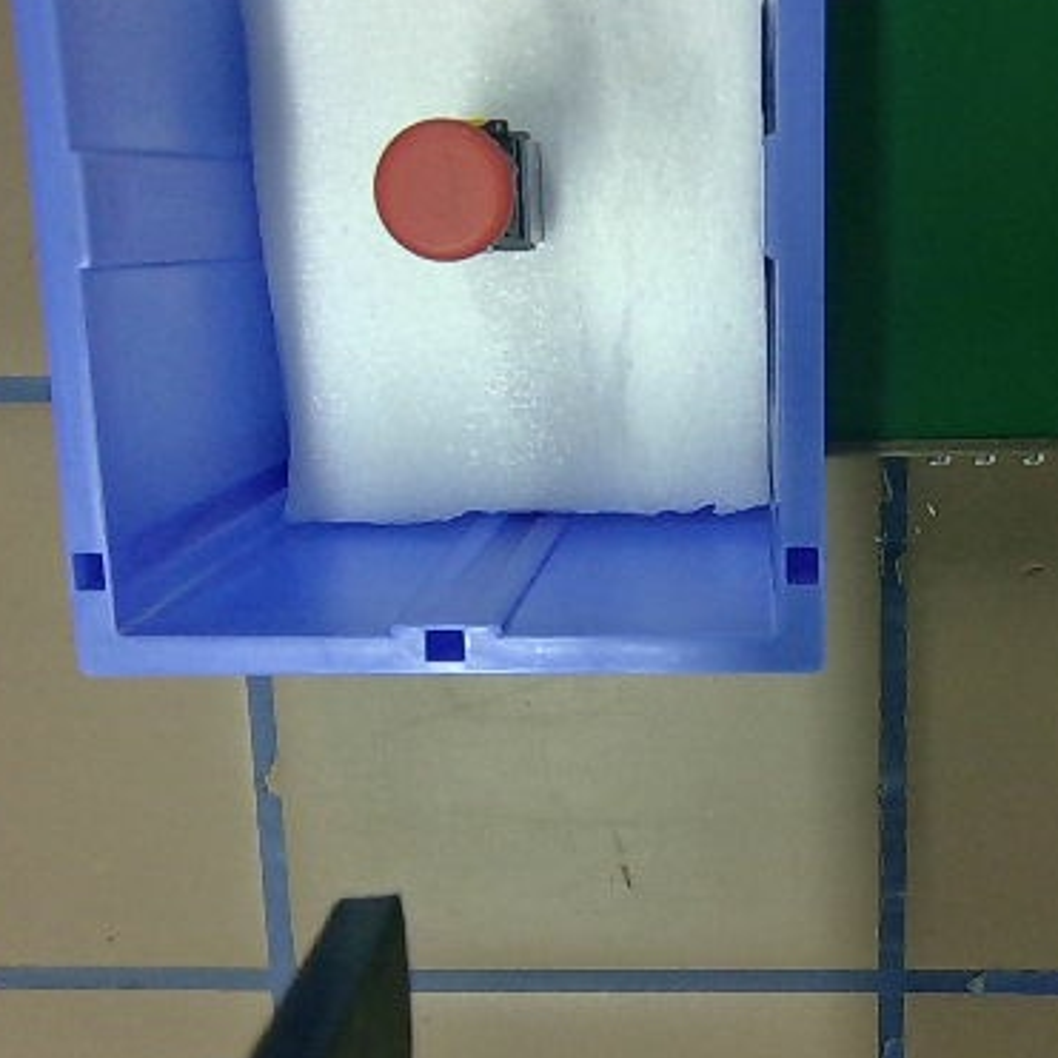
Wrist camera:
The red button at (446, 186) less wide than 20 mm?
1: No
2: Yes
1
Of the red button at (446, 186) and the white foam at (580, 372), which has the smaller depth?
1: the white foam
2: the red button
2
